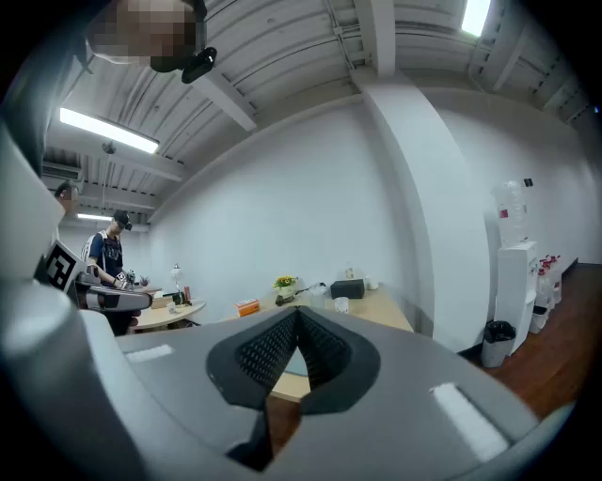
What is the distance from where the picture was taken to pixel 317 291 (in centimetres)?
105.1

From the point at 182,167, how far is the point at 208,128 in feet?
3.07

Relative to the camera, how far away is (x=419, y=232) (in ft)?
2.86

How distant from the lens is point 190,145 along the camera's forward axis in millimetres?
1634

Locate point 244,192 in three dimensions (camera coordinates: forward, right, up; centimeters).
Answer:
(158.2, -67.1, 54.2)

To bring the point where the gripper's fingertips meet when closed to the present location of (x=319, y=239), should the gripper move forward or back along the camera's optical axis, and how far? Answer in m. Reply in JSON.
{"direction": "forward", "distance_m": 1.161}

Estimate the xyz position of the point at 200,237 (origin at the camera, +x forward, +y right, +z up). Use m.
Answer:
(1.809, -1.445, 0.001)

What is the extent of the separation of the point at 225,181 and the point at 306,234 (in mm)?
1348

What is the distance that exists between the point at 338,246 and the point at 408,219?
0.66 meters

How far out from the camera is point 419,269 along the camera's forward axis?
3.008 feet

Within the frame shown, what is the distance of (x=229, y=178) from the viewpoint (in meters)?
1.68

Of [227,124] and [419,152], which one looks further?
[227,124]

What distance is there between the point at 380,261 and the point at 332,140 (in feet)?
4.17

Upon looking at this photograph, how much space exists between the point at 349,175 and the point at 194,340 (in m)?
1.42

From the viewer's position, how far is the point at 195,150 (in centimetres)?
177.2

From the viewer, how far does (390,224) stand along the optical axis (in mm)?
1078

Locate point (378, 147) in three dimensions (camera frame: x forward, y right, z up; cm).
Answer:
(113.4, 76.1, 86.9)

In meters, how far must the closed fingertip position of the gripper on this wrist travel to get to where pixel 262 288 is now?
1.46

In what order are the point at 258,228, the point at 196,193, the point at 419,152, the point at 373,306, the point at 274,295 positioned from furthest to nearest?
1. the point at 196,193
2. the point at 258,228
3. the point at 274,295
4. the point at 419,152
5. the point at 373,306

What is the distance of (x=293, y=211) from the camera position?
4.475 feet

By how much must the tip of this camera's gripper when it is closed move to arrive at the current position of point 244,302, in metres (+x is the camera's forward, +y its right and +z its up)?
(0.744, -0.364, -0.383)

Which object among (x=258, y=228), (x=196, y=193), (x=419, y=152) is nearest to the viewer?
(x=419, y=152)

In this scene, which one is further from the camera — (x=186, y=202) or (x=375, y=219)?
(x=186, y=202)

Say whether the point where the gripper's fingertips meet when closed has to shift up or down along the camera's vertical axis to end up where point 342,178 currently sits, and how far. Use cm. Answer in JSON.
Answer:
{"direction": "up", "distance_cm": 59.7}

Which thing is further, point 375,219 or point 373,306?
point 375,219

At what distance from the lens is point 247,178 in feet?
5.18

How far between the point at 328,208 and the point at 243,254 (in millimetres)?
1054
